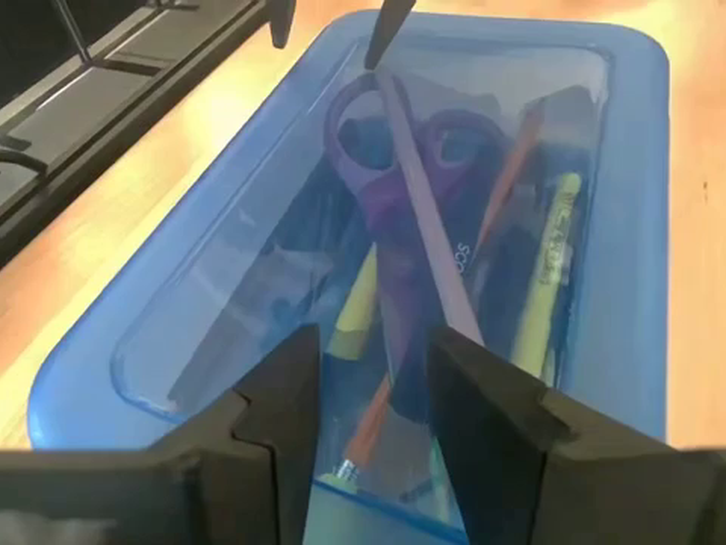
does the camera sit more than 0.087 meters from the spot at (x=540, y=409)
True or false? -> false
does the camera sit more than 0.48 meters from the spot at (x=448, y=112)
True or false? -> false
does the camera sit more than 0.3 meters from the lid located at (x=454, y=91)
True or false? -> false
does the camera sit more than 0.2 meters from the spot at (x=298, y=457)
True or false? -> false
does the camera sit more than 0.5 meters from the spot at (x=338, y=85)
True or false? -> false
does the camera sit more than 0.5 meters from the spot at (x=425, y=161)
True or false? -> false
